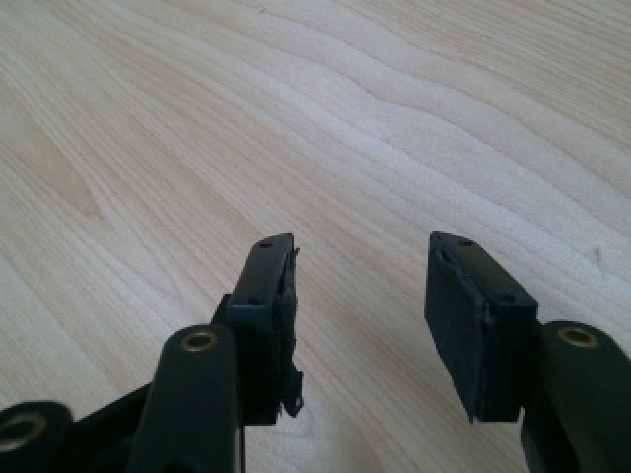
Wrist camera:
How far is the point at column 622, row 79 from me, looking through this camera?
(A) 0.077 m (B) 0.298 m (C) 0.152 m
(C)

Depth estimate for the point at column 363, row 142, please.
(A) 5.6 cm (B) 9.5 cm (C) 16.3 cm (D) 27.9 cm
(C)

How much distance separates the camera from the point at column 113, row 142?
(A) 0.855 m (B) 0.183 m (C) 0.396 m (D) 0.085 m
(B)

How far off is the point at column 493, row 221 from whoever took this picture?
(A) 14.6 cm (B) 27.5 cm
(A)

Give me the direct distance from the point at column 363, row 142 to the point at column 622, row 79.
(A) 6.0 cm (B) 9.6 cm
(B)

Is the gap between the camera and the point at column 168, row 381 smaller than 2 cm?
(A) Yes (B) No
(B)

